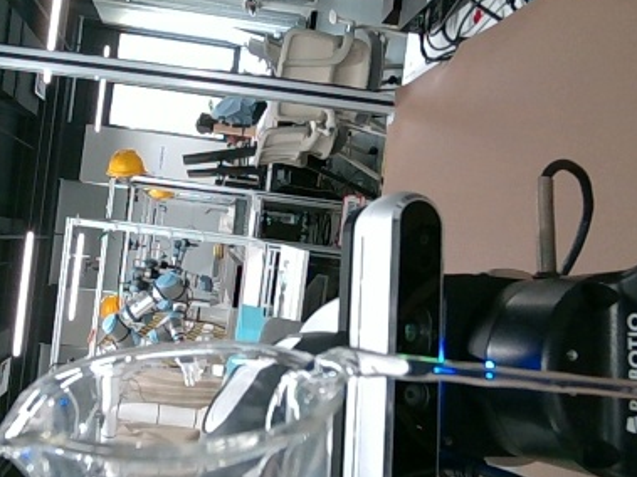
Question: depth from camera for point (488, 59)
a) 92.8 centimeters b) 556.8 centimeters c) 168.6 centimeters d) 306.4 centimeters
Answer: a) 92.8 centimeters

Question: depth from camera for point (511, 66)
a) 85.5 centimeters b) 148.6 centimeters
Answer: a) 85.5 centimeters

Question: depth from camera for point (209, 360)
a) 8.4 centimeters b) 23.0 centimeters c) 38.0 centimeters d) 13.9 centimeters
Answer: d) 13.9 centimeters

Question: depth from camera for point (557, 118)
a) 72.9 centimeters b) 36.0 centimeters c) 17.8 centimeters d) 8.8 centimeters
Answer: a) 72.9 centimeters

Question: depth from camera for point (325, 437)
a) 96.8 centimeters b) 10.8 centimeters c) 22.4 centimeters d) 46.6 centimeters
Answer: b) 10.8 centimeters

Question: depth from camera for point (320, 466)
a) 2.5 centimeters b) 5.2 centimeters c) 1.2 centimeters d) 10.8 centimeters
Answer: d) 10.8 centimeters

